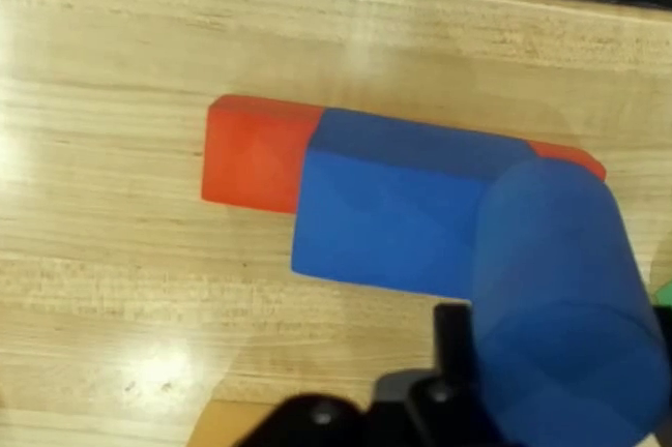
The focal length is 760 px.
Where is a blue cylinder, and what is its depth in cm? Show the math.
Position in the image: (570, 344)
Edge pixels: (475, 335), (644, 290)
Span in the image = √((644 - 475)² + (335 - 290)²) = 175 px
True span ≈ 3.5 cm
Depth = focal length · true span / span in the image = 760 · 3.5 / 175 = 15.2 cm
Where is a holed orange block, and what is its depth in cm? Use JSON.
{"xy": [257, 135], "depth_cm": 26.9}
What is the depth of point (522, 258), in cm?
15.8
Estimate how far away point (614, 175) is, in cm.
32.3
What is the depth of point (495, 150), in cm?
24.6
